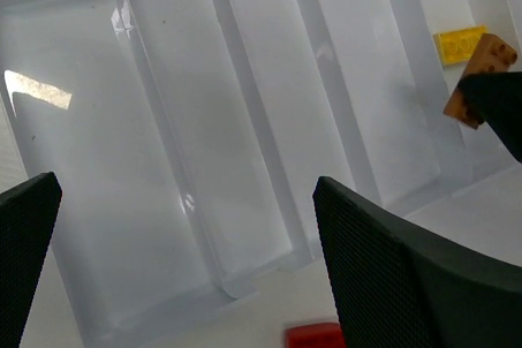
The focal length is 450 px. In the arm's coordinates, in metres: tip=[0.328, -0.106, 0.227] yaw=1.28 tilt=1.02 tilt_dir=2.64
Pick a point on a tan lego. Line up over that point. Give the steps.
Tan lego: pixel (494, 57)
Spot straight below the gripper: (109, 178)
Offset right in the picture: about 0.241 m
Offset up in the picture: about 0.086 m
Picture right, in the arm's axes = (cos(yaw), sin(yaw)) = (cos(1.28), sin(1.28)) = (0.287, 0.958)
Picture up, in the arm's axes = (-sin(yaw), cos(yaw)) = (-0.958, 0.287)
Move = offset right * picture right + offset up * picture up = 0.241 * (0.287, 0.958) + 0.086 * (-0.958, 0.287) = (-0.013, 0.256) m
New position = tip + move = (0.328, -0.106) + (-0.013, 0.256) = (0.315, 0.150) m
Length of the move = sqrt((-0.013)^2 + 0.256^2) = 0.256 m
Already lined up (within 0.02 m)? 0.256 >= 0.02, so no
